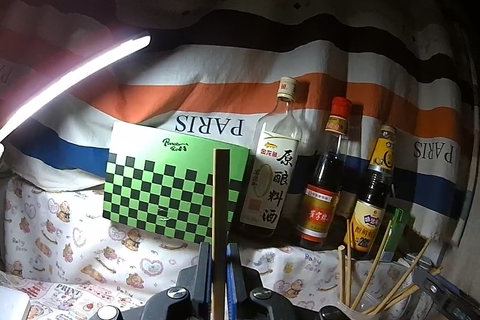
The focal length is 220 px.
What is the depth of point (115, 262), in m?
0.321
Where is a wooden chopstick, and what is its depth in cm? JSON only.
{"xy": [219, 203], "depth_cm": 9.0}
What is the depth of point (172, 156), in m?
0.262
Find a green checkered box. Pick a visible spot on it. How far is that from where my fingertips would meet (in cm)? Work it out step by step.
Where the fingertips would meet: pixel (214, 249), depth ≈ 13.1 cm
Green checkered box: pixel (169, 185), depth ≈ 27.0 cm
Ahead = object depth − fingertip depth = 27.0 − 13.1 = 13.9 cm
Right of the fingertips ≈ -5.6 cm
Down from the fingertips ≈ -4.2 cm
Distance = √(ahead² + right² + down²) = √(13.9² + (-5.6)² + (-4.2)²) = 15.6 cm
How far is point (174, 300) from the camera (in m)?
0.071
